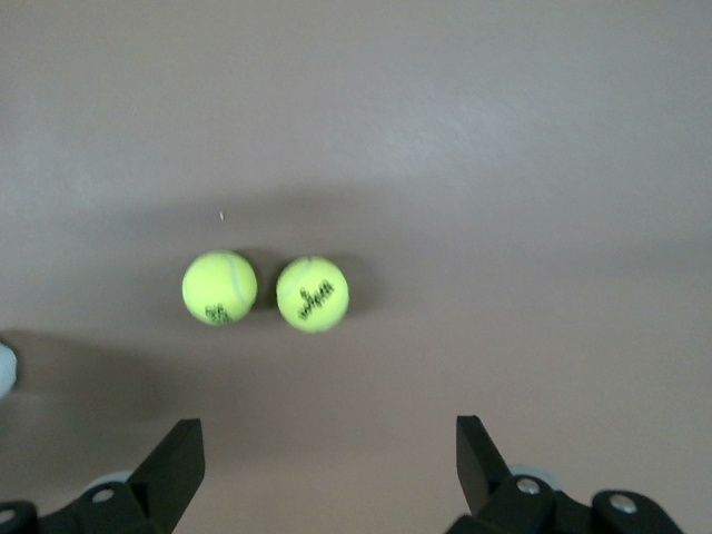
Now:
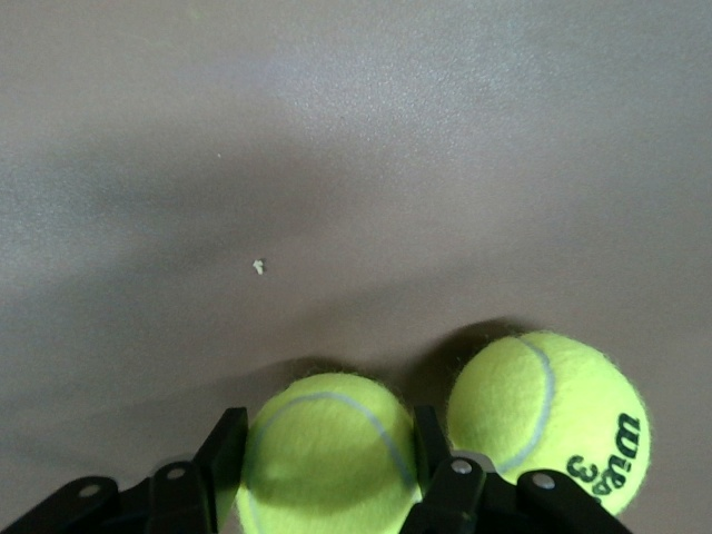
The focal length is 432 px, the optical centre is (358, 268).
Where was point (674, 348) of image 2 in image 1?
[392, 284]
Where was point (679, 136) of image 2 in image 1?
[389, 191]
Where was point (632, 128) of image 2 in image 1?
[370, 185]
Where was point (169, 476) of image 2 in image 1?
on the gripper
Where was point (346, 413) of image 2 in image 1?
[234, 265]
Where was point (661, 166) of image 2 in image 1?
[382, 202]
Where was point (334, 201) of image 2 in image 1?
[250, 193]
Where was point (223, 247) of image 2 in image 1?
[207, 203]
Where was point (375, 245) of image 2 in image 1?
[264, 213]
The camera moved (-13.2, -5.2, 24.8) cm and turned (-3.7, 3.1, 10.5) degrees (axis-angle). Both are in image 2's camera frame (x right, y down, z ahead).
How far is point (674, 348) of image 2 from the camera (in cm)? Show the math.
In image 1: (392, 284)
Lens distortion: small
Corrected for the turn = (392, 284) rotated by (3.7, -3.1, -10.5) degrees = (368, 252)
Parallax in x = 368 − 674 = -306 px
Pixels from centre = 368 − 358 = 10 px
Depth = (focal length × move right − pixels from centre × move ahead) ÷ parallax = (432 × (-13.2) − 10 × 24.8) ÷ (-306) = (-5702.4 − 248) ÷ (-306) = -5950.4 ÷ (-306) = 19.4 cm
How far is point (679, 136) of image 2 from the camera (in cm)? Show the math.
In image 1: (389, 191)
Lens distortion: small
Corrected for the turn = (389, 191) rotated by (3.7, -3.1, -10.5) degrees = (349, 160)
Parallax in x = 349 − 679 = -330 px
Pixels from centre = 349 − 358 = -9 px
Depth = (focal length × move right − pixels from centre × move ahead) ÷ parallax = (432 × (-13.2) − (-9) × 24.8) ÷ (-330) = (-5702.4 − (-223.2)) ÷ (-330) = -5479.2 ÷ (-330) = 16.6 cm
